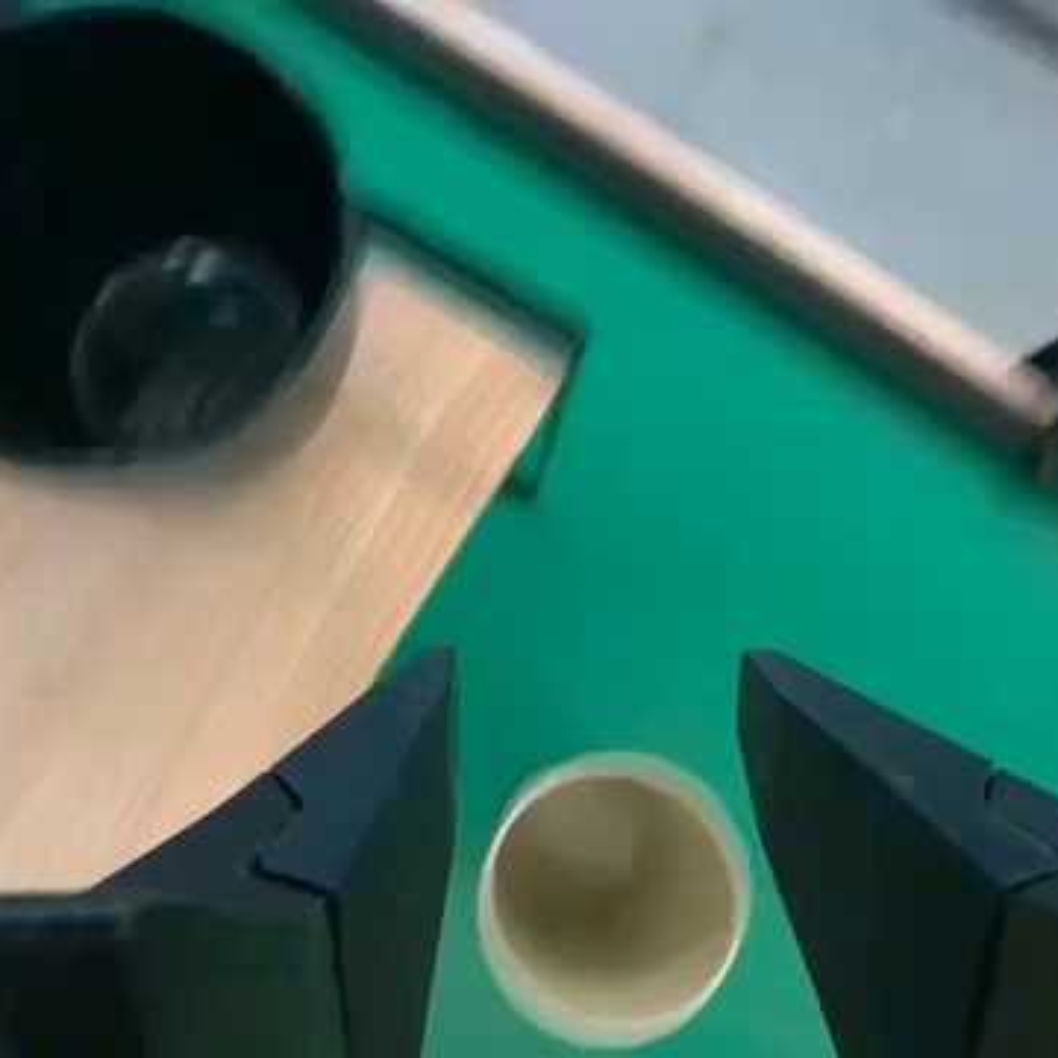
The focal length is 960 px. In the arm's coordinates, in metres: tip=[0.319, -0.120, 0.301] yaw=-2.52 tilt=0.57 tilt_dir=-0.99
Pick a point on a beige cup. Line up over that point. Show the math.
Beige cup: pixel (612, 883)
Where the gripper would land: (540, 729)
Offset right in the picture ≈ 0.028 m
Offset up in the picture ≈ -0.059 m
Picture right, in the arm's axes = (cos(yaw), sin(yaw)) = (cos(-2.52), sin(-2.52)) = (-0.813, -0.582)
Picture up, in the arm's axes = (-sin(yaw), cos(yaw)) = (0.582, -0.813)
Move = offset right * picture right + offset up * picture up = 0.028 * (-0.813, -0.582) + (-0.059) * (0.582, -0.813) = (-0.057, 0.032) m
Goal = tip + move = (0.319, -0.120) + (-0.057, 0.032) = (0.262, -0.088) m
Distance to move = sqrt((-0.057)^2 + 0.032^2) = 0.065 m
Lined up before the move (within 0.02 m)? 0.065 >= 0.02, so no
